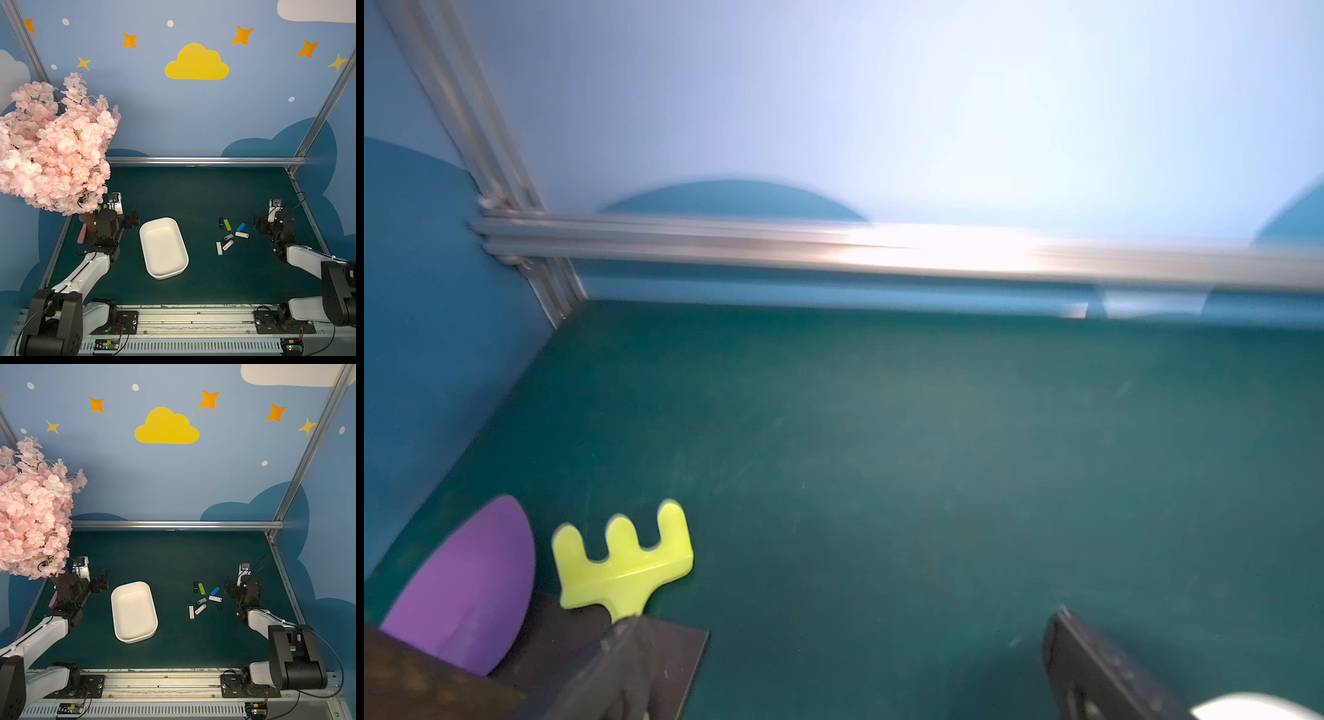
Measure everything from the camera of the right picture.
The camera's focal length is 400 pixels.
Give me the range from the camera to the yellow-green toy rake seen at column 623, row 562.

around 9 in

Give me the range from the camera to the purple toy blade seen at column 469, row 586.

around 9 in

Give me the range from the camera to the point at column 642, row 653.

around 3 in

Give me the range from the camera to the point at column 551, row 619.

around 9 in

